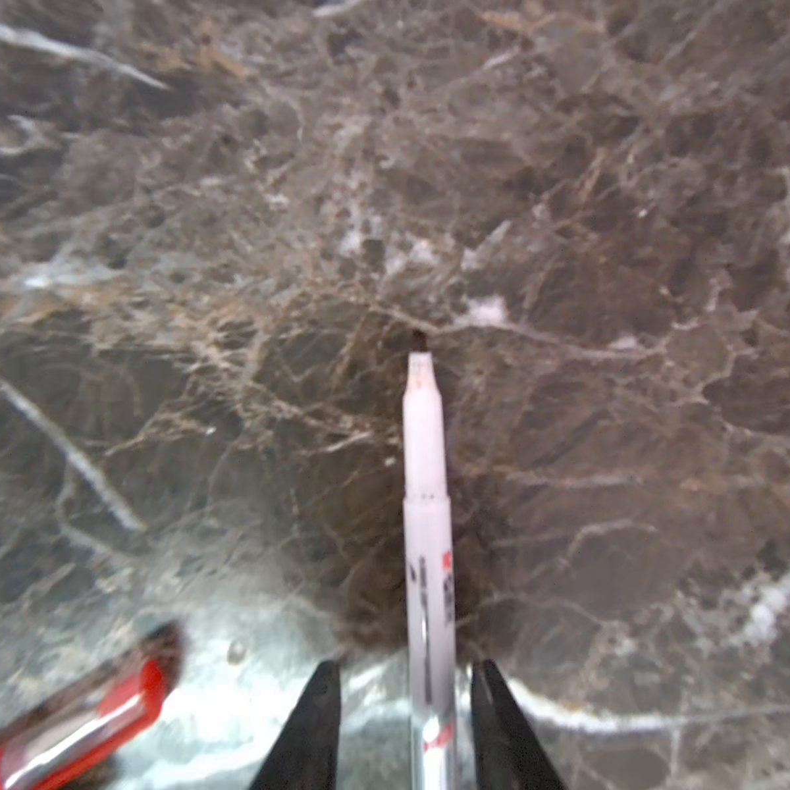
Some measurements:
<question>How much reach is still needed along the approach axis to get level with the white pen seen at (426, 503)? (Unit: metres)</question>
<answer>0.012 metres</answer>
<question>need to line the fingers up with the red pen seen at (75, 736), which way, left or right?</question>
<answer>Left</answer>
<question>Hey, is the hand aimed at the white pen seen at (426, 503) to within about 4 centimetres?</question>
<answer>Yep</answer>
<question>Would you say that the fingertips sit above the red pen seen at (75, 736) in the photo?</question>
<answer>Yep</answer>
